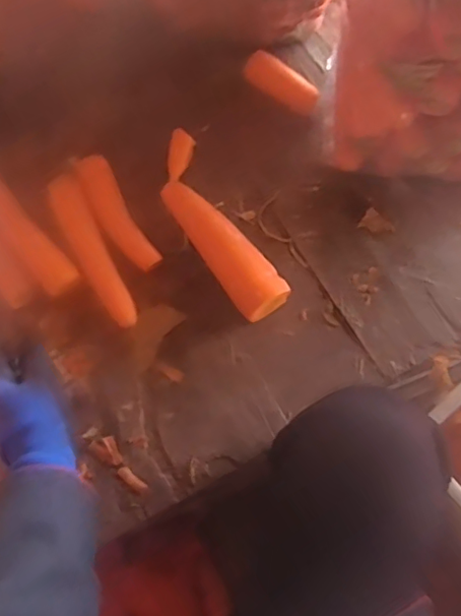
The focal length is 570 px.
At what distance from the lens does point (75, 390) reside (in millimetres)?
606

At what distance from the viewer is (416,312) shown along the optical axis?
0.634m

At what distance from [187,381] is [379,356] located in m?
0.207

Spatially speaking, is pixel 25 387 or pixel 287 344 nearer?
pixel 25 387

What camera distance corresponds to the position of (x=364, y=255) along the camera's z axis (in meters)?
0.664

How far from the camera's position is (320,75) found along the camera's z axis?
74.9 centimetres

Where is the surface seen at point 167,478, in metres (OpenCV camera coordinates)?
(-0.064, 0.171, 0.568)

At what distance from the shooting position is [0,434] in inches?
18.13

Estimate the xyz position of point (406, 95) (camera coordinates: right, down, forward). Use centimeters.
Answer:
(17.0, -20.5, 56.0)

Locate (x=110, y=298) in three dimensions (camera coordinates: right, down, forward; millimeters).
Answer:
(-131, -10, 622)

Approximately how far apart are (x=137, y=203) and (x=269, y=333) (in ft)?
0.787

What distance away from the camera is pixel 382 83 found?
1.886ft

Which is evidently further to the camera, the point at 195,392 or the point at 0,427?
the point at 195,392

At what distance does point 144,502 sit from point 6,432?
16.9cm

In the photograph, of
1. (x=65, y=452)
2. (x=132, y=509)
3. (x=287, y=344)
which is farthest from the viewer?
(x=287, y=344)

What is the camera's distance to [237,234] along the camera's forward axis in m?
0.623

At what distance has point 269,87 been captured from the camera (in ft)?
2.411

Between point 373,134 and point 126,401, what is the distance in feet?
1.277

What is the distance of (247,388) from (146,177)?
30.5 cm

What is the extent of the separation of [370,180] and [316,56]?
205 millimetres

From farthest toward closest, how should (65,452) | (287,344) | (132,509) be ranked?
(287,344) > (132,509) > (65,452)

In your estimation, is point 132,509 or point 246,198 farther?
point 246,198

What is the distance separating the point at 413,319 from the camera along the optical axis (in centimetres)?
63.2
